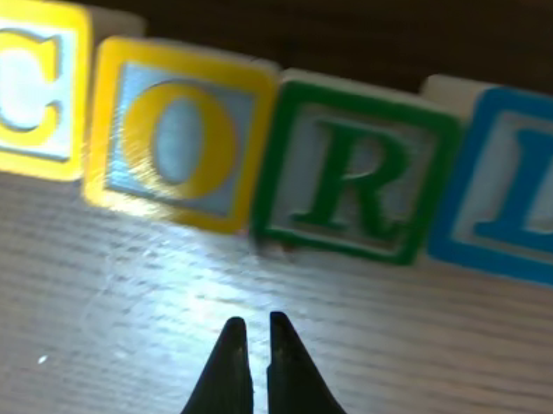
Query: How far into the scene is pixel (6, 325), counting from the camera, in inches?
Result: Around 5 inches.
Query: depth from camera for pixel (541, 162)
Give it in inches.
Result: Around 3 inches.
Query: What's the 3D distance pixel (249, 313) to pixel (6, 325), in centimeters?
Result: Around 7 centimeters.
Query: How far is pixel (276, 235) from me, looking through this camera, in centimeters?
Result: Around 8 centimeters.
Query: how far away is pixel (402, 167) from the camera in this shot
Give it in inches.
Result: Around 3 inches.
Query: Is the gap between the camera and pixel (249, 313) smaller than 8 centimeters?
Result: No.
